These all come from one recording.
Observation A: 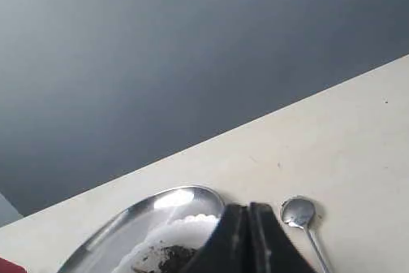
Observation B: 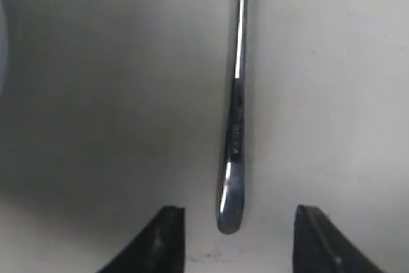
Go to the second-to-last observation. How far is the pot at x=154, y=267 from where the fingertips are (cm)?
Around 28.8 centimeters to the pot at x=154, y=267.
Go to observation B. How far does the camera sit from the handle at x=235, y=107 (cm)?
Approximately 15.9 centimeters.
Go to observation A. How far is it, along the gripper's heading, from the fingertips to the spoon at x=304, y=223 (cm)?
Estimated 25.8 centimeters.
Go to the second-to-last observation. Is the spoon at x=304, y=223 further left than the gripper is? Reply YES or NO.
NO.
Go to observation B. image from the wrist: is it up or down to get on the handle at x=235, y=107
Needs to go up.
